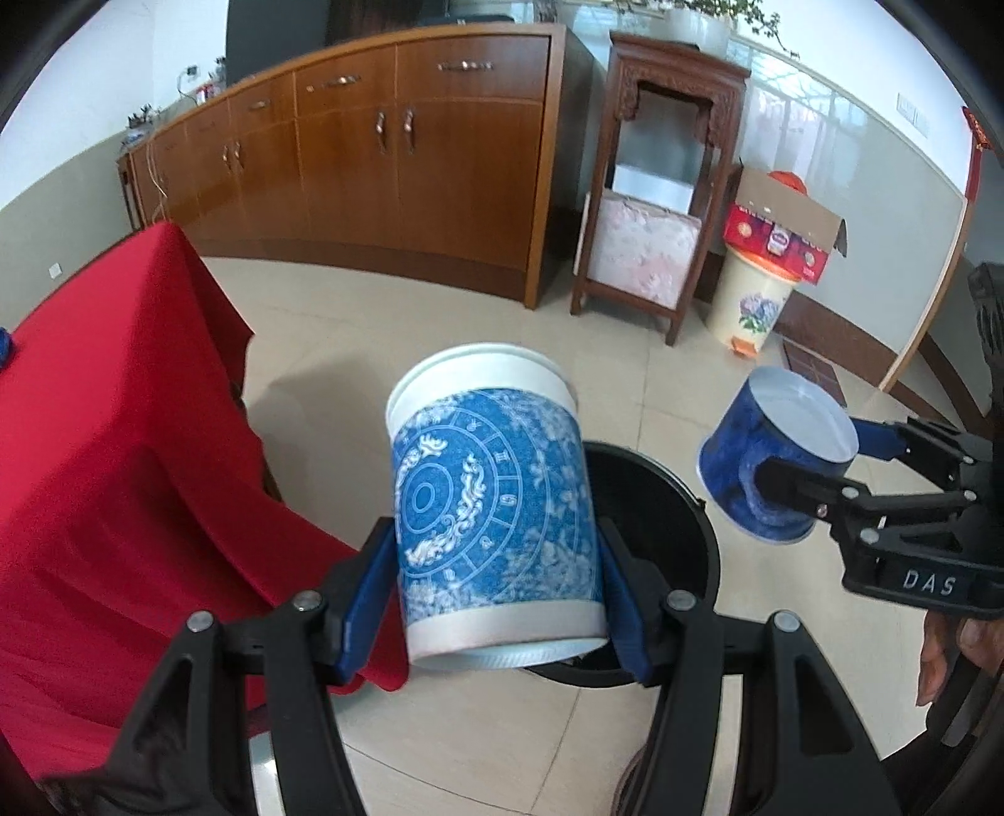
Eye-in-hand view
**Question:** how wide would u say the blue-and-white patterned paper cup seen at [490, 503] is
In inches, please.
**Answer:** Roughly 2.0 inches

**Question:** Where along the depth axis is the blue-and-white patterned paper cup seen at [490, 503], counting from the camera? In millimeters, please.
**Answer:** Roughly 84 millimeters

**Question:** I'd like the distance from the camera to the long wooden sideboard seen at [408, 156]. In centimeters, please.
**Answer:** Roughly 79.2 centimeters

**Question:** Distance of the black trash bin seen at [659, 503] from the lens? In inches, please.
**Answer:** Roughly 15.0 inches

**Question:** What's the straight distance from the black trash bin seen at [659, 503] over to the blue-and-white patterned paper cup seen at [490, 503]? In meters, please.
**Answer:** Roughly 0.353 meters

